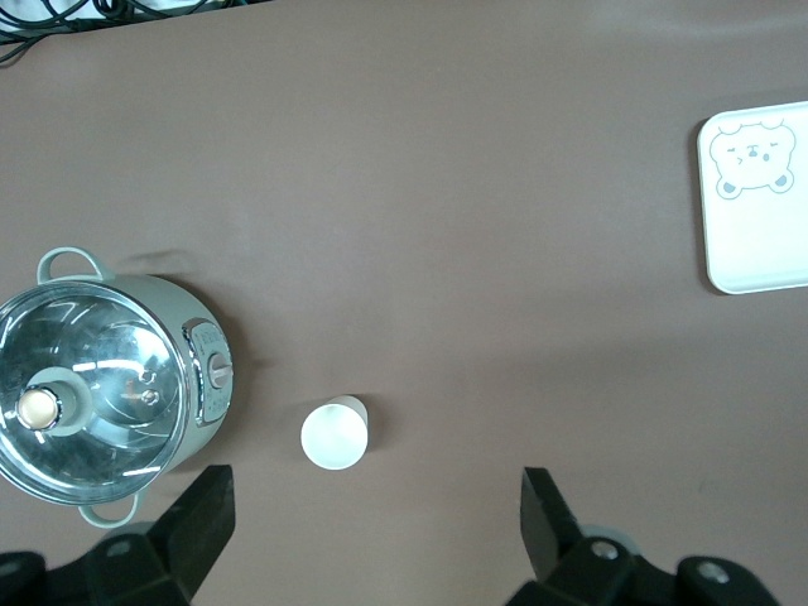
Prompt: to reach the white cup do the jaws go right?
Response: no

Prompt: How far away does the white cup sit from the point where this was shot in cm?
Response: Its depth is about 55.6 cm.

